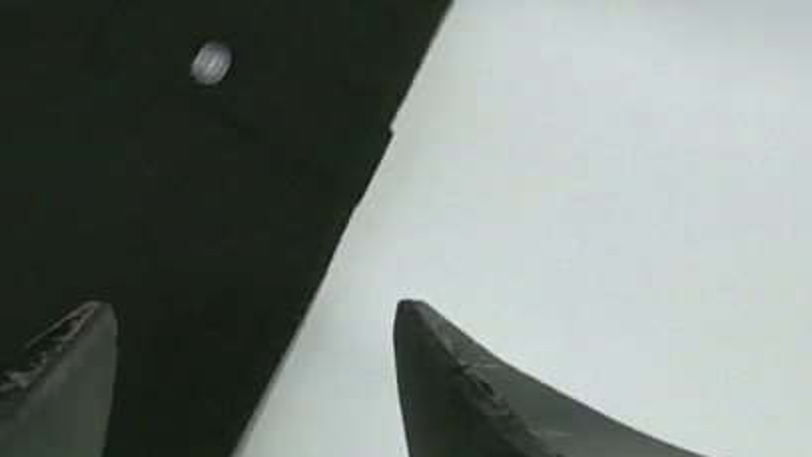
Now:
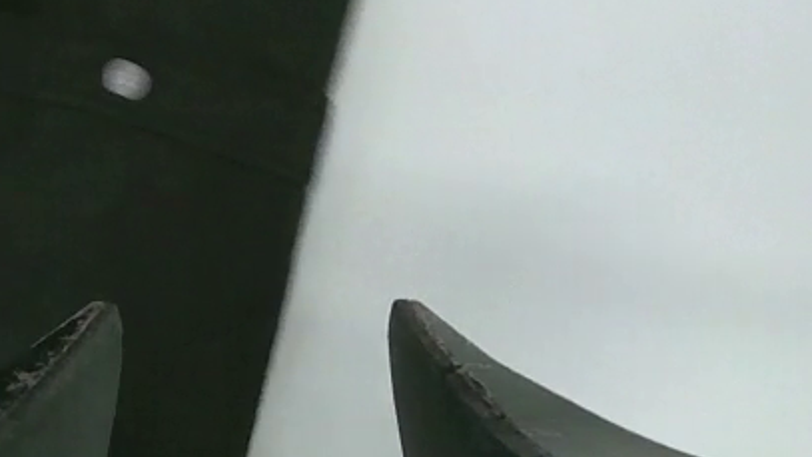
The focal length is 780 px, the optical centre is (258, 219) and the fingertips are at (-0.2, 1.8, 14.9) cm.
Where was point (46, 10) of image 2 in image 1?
out of view
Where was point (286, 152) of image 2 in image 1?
[346, 166]
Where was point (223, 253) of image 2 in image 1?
[265, 245]
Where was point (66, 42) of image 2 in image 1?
[150, 15]
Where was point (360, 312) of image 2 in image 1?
[377, 323]
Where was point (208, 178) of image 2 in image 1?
[267, 173]
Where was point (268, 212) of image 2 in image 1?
[318, 215]
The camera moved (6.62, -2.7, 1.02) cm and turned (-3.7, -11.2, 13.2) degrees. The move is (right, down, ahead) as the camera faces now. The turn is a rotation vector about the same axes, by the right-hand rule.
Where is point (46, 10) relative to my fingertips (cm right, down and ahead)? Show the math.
Match in image 1: out of view, so can't triangulate
Estimated depth ≈ 28.5 cm
Right of the camera = (x - centre x) · depth / focal length = (46 - 258) · 28.5 / 780 = -7.7 cm
Down from the camera = (y - centre y) · depth / focal length = (10 - 219) · 28.5 / 780 = -7.6 cm
Offset = (right, down, depth) - fingertips = (-7.7, -7.6, 28.5) - (-0.2, 1.8, 14.9) = (-7.5, -9.4, 13.6) cm
Is that point where the fingertips would close? no
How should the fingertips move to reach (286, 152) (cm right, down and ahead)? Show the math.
Match in image 1: (346, 166)
Lens distortion: small
With the camera's turn undone = (346, 166) rotated by (3.7, 11.2, -13.2) degrees = (484, 74)
Shift in x = 484 - 286 = 198 px
Pixels from centre = 484 - 258 = 226 px
Depth = (focal length · move right - pixels from centre · move ahead) / shift = (780 · 6.62 - 226 · 1.02) / 198 = (5163.6 - 230.52) / 198 = 4933.08 / 198 = 24.9 cm
Right of the camera = (x - centre x) · depth / focal length = (286 - 258) · 24.9 / 780 = 0.9 cm
Down from the camera = (y - centre y) · depth / focal length = (152 - 219) · 24.9 / 780 = -2.1 cm
Offset = (right, down, depth) - fingertips = (0.9, -2.1, 24.9) - (-0.2, 1.8, 14.9) = (1.1, -3.9, 10.0) cm
Is that point where the fingertips would close? no
